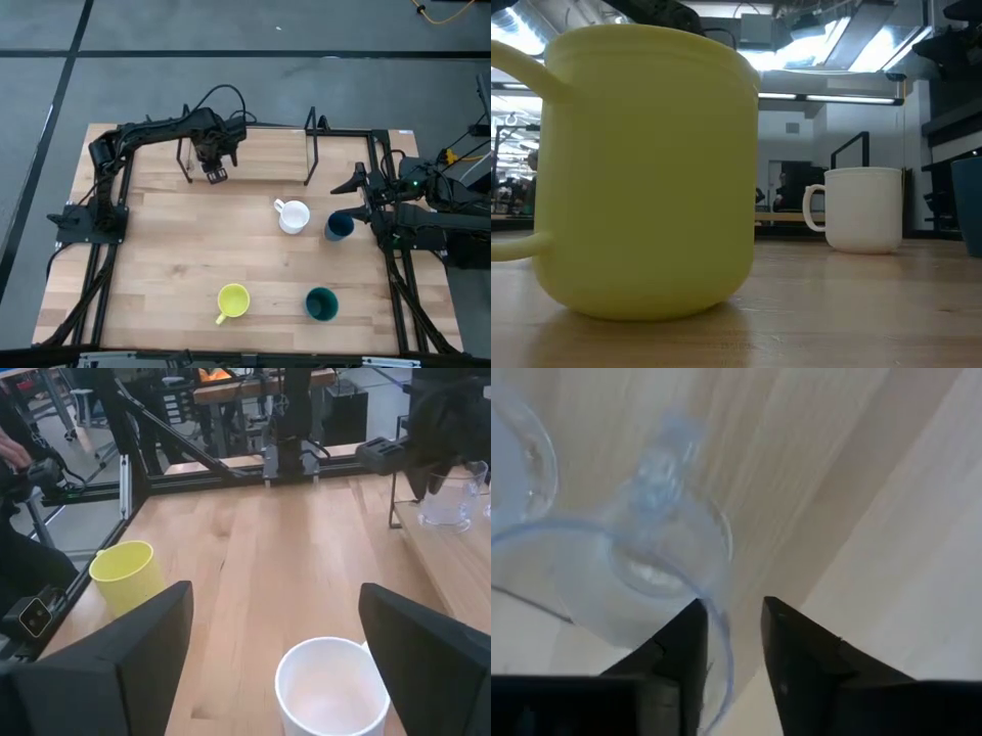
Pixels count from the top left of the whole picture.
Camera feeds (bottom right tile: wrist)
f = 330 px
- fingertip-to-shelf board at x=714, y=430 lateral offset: 0.007 meters to the left
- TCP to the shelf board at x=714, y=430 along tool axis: 0.049 meters
